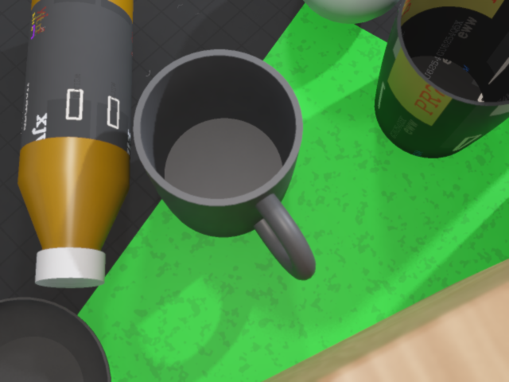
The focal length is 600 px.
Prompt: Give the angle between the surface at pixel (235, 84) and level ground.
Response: 89 degrees

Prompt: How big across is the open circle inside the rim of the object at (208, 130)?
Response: 2.5 in

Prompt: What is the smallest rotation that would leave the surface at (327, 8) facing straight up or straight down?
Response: 87 degrees

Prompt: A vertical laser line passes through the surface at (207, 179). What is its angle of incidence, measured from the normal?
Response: 0 degrees

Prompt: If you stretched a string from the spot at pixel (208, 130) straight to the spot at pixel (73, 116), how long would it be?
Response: 2.9 in

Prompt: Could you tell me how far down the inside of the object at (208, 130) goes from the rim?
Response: 2.4 in

